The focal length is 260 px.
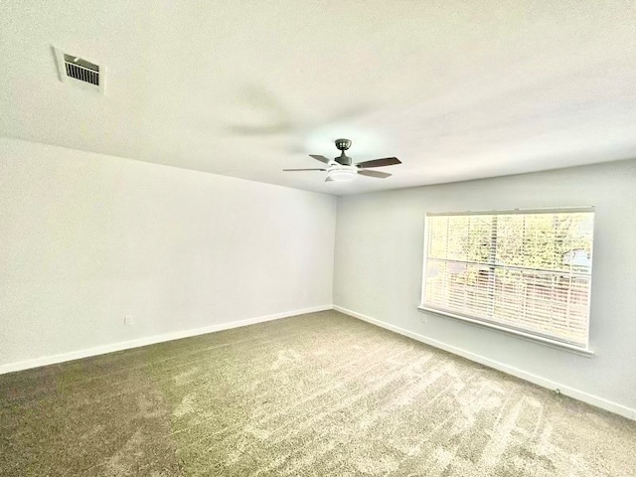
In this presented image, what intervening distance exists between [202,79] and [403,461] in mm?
2861

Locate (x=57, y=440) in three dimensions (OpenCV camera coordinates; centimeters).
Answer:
(-191, 148, 189)

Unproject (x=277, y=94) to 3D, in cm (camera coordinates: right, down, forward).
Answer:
(-25, -91, 164)

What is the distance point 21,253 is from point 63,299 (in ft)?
2.09

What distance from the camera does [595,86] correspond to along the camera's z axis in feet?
4.65

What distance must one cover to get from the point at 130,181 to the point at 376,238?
392cm

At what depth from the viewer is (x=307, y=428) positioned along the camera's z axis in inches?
84.0

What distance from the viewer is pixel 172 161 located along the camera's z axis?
134 inches

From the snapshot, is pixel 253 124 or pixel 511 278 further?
pixel 511 278

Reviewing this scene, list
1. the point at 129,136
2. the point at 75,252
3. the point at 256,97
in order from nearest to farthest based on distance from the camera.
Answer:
the point at 256,97 < the point at 129,136 < the point at 75,252

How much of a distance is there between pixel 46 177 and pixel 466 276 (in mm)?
5409

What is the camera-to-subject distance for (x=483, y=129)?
2.03 metres

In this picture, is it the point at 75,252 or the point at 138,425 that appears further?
the point at 75,252

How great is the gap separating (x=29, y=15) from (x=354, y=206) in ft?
15.2

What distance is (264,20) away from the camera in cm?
108

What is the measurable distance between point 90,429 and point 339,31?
10.3 ft

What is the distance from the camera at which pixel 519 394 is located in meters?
2.77

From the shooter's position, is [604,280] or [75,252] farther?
[75,252]

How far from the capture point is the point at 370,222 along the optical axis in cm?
498

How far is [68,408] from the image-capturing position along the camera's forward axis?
2.23 m

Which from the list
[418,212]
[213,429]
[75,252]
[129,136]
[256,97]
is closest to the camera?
[256,97]

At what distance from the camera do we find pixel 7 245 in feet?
9.08

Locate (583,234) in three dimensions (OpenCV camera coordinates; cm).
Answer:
(285, -5, 278)
